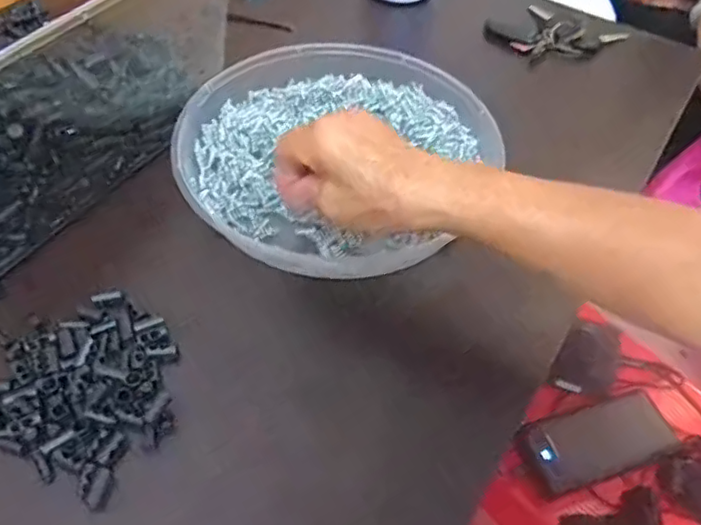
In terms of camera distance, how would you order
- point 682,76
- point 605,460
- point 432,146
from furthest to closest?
1. point 605,460
2. point 682,76
3. point 432,146

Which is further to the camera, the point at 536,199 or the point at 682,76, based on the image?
the point at 682,76

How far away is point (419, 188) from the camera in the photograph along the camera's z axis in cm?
34.2

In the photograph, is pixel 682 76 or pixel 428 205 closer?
pixel 428 205

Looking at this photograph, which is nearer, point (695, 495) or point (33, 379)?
point (33, 379)

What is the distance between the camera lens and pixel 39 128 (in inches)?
14.87

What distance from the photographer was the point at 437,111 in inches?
20.00

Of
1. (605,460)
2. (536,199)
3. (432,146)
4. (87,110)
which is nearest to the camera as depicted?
(536,199)

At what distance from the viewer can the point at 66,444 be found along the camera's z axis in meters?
0.334

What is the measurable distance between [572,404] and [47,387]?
53.5 centimetres

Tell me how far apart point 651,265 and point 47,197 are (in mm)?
360

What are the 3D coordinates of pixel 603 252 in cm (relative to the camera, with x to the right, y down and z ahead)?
(12.7, -0.5, 32.1)

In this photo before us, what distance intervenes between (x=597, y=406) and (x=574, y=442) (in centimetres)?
4.6

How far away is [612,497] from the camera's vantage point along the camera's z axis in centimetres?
61.4

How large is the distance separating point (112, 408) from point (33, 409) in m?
0.042

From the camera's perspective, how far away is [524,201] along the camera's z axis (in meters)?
0.332

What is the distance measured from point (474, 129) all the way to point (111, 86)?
0.267m

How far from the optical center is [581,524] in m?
0.602

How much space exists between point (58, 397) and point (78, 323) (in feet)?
0.175

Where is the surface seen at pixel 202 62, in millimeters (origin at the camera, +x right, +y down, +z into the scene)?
(-128, -173, 544)

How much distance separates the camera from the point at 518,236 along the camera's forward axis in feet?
1.100

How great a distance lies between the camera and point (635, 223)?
31.8 cm

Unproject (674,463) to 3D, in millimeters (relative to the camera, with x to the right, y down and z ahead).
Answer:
(310, 192, 611)
